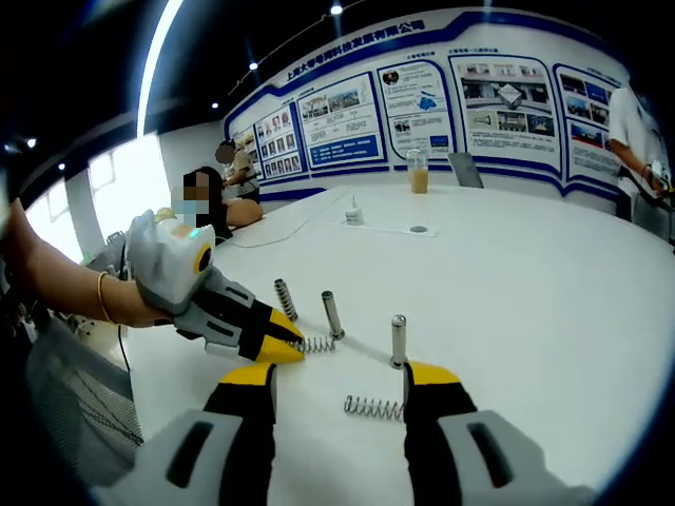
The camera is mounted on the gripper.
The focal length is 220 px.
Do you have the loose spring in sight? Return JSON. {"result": true}
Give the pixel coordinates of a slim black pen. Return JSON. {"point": null}
